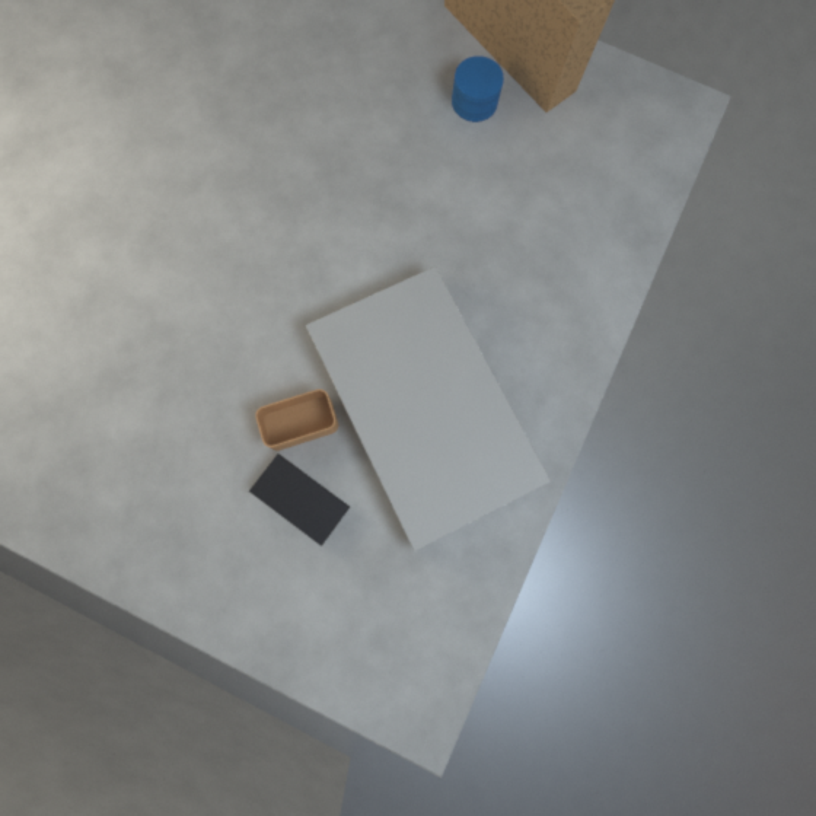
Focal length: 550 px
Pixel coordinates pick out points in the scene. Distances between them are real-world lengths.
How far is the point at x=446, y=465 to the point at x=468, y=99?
390mm.
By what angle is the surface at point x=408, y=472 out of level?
0 degrees.
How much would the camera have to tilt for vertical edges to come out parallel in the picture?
79 degrees.
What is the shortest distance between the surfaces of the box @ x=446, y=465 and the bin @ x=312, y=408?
9mm.
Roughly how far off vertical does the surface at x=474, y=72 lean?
90 degrees.
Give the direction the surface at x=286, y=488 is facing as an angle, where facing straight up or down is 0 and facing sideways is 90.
0 degrees.
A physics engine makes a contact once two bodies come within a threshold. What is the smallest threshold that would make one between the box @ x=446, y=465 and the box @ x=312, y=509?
36mm.
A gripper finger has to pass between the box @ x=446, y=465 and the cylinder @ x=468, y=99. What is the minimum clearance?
194mm.
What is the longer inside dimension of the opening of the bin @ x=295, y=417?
68mm.
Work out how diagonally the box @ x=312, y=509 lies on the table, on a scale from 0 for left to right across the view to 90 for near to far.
36 degrees.
